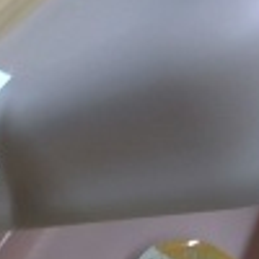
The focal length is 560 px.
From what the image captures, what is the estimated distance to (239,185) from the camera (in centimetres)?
8.6

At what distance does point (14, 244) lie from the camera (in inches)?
12.74

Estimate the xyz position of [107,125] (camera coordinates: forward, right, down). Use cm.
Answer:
(9.1, -0.4, -0.1)

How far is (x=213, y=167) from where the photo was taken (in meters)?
0.09

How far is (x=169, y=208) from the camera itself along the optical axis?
0.311 ft

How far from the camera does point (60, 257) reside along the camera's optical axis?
0.32m

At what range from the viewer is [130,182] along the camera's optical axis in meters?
0.10

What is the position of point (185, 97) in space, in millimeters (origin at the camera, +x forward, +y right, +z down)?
(83, 8, -5)

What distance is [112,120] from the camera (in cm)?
9.1

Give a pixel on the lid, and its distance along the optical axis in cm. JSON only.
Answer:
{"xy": [239, 29], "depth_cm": 7.8}

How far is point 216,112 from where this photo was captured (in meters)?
0.08
